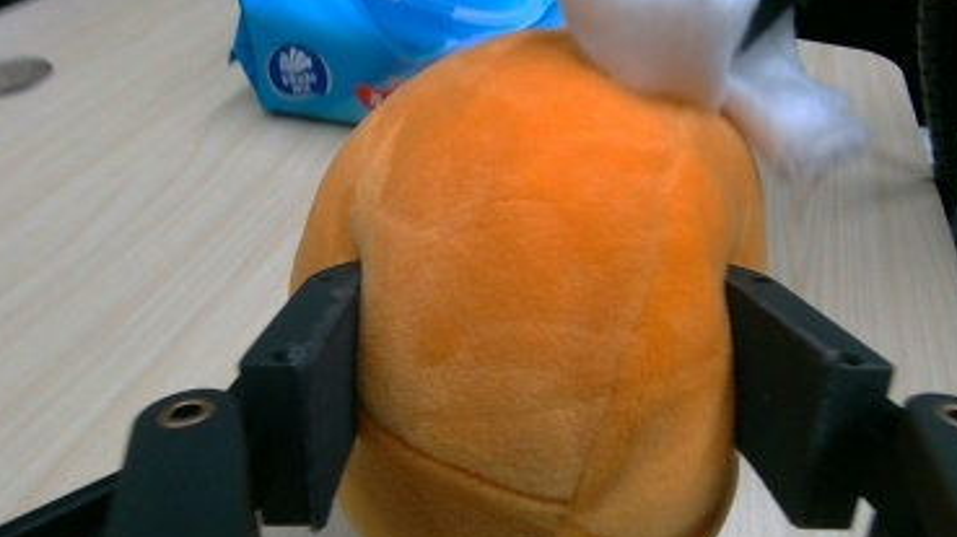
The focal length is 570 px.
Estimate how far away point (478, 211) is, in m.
0.076
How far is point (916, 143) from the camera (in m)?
0.309
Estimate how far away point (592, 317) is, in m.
0.072
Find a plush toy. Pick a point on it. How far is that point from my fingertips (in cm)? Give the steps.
Where the fingertips would meet: at (532, 299), depth ≈ 11.4 cm
Plush toy: at (540, 201), depth ≈ 7.4 cm
Ahead = object depth - fingertip depth = 7.4 - 11.4 = -4.0 cm
Right of the fingertips ≈ -0.2 cm
Down from the fingertips ≈ -1.6 cm
Total distance = √(ahead² + right² + down²) = √((-4.0)² + (-0.2)² + (-1.6)²) = 4.3 cm
